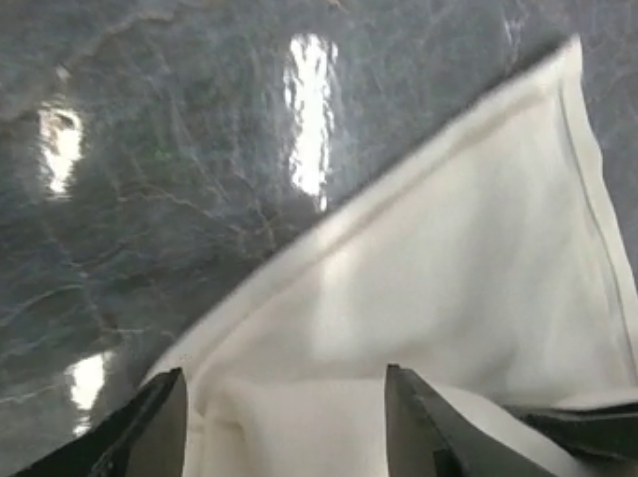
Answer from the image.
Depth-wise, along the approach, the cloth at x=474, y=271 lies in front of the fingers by 2.7 inches.
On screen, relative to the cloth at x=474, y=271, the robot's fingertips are lower.
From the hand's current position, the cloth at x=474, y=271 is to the right.
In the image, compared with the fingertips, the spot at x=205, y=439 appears lower.
